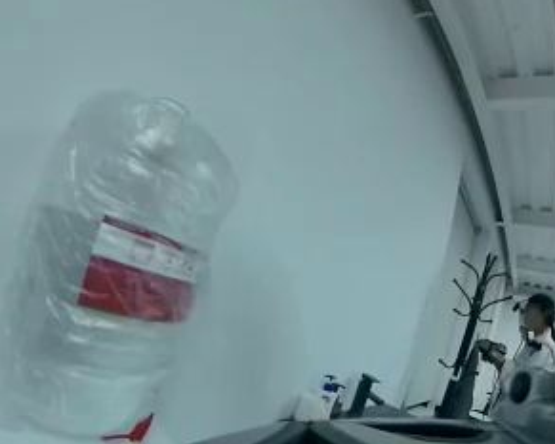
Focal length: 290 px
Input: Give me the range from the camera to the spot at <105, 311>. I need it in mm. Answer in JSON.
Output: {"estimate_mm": 281}
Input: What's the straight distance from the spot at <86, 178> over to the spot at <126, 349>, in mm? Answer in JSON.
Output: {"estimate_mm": 197}
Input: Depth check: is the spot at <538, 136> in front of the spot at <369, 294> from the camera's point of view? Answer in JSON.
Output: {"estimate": false}
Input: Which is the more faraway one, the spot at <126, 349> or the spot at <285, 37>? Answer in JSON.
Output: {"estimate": "spot at <285, 37>"}
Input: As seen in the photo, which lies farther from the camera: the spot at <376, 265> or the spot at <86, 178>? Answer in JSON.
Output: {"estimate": "spot at <376, 265>"}
